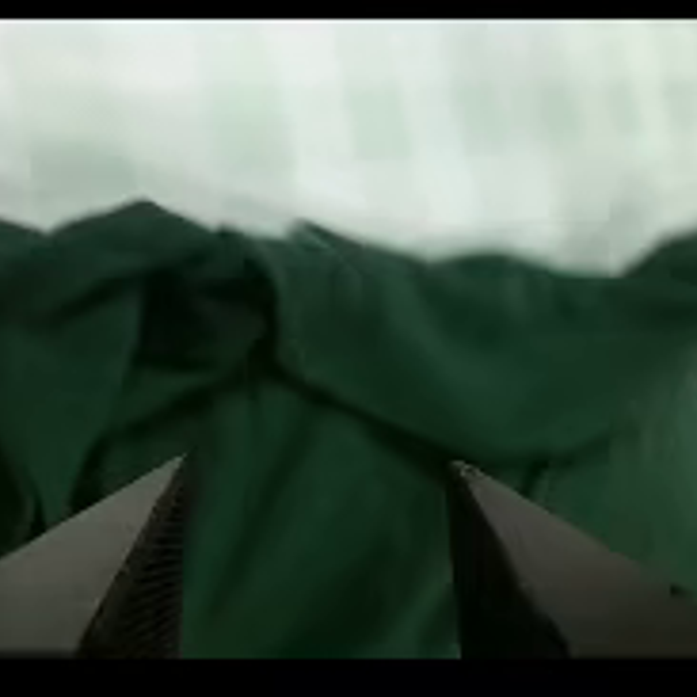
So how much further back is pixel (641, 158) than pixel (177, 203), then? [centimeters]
21.7

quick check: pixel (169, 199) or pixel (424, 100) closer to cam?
pixel (169, 199)

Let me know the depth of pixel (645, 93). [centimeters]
54.7

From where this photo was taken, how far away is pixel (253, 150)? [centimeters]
34.7

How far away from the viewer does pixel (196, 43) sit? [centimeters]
33.2

